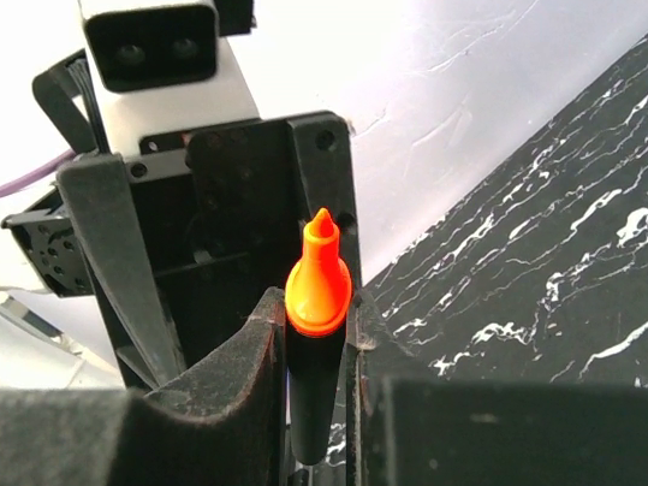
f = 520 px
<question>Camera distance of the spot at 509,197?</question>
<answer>56.7 cm</answer>
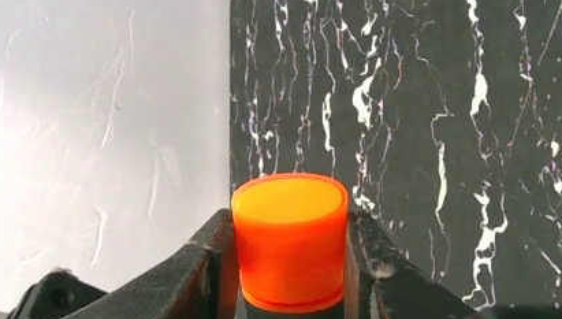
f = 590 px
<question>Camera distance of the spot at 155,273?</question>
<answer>10.2 cm</answer>
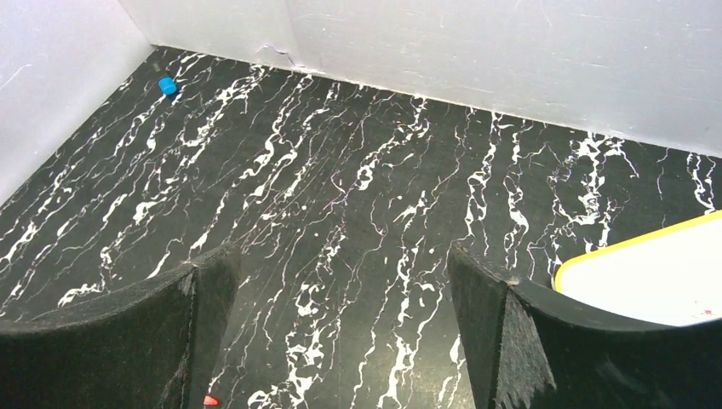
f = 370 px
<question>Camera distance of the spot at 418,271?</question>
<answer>45.8 cm</answer>
